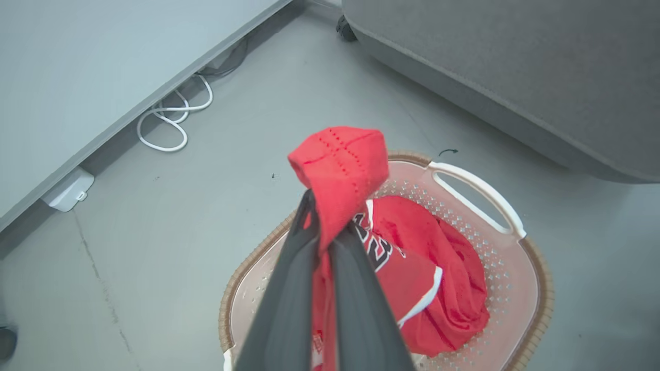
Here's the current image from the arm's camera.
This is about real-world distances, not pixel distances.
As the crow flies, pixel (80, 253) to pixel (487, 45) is 30.4 inches.
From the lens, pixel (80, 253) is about 18.6 inches away.
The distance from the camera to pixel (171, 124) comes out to 22.9 inches.
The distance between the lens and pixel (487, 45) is 12.2 inches.
